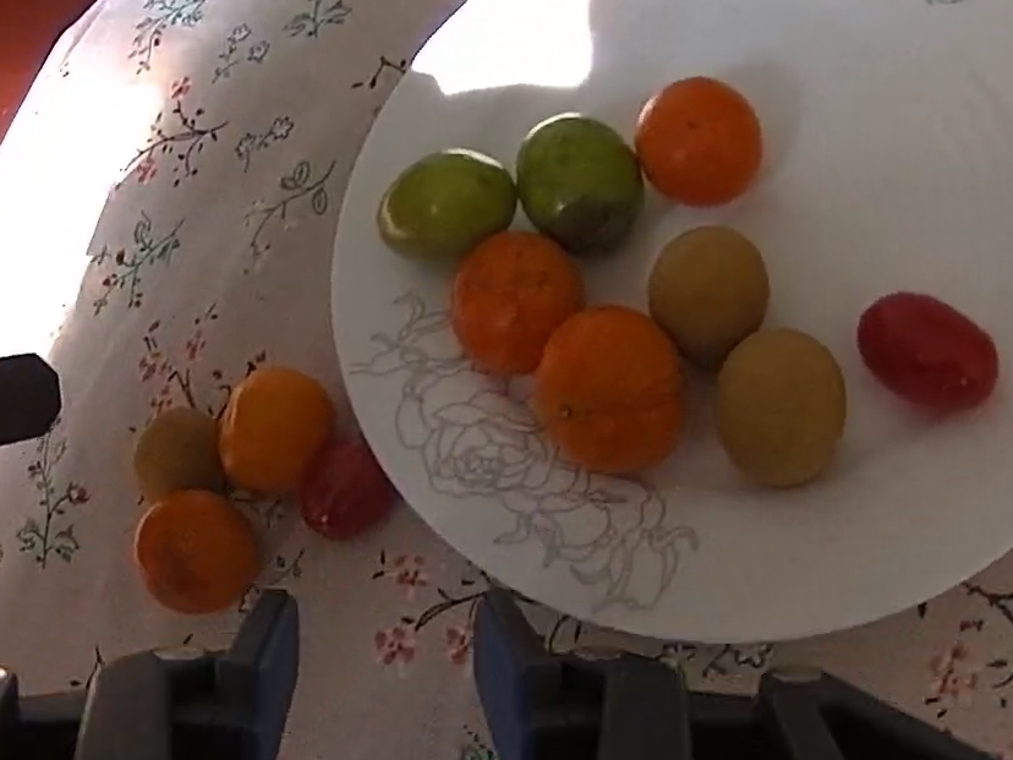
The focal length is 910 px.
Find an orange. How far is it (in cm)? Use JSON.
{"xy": [514, 286], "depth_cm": 19.5}
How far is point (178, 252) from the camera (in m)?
0.30
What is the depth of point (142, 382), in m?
0.28
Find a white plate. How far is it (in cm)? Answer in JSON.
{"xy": [956, 148], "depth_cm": 17.4}
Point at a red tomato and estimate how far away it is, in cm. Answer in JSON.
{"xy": [936, 357], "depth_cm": 14.9}
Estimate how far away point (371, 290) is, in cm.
23.2
